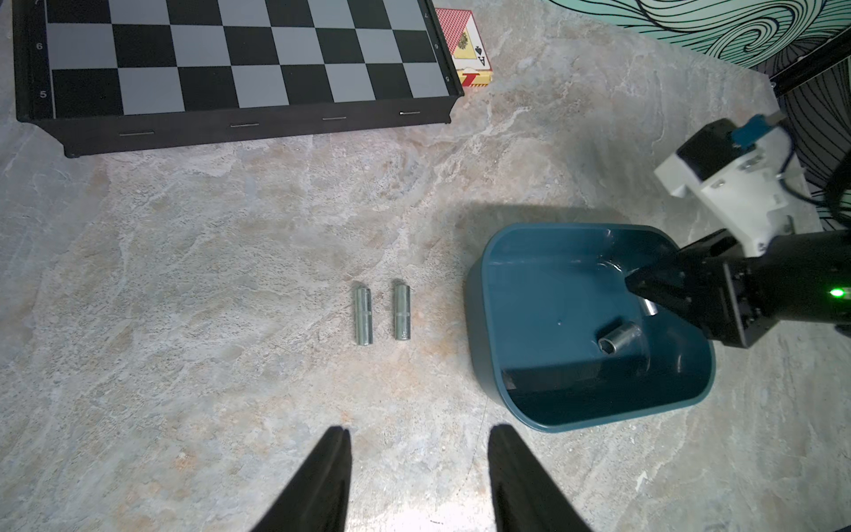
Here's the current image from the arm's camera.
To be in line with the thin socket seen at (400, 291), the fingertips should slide 0.8 inches left.
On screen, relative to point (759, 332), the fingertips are lower.
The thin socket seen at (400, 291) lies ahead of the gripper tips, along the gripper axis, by 7.1 inches.
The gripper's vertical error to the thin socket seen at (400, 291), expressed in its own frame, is 2.2 inches down.
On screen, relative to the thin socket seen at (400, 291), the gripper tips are lower.
